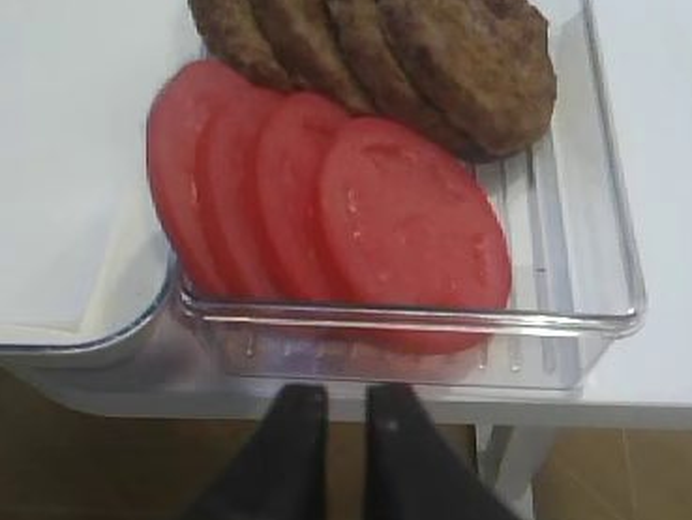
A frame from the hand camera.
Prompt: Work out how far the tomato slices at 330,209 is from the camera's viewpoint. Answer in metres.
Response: roughly 0.274 metres

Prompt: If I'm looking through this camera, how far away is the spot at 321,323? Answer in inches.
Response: roughly 10.1 inches

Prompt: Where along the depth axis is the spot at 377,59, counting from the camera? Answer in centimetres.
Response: roughly 30.8 centimetres

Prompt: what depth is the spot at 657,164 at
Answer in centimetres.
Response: roughly 35.7 centimetres

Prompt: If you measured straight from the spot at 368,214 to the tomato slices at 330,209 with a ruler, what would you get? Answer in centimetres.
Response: roughly 1.6 centimetres

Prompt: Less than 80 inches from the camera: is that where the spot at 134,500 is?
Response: yes

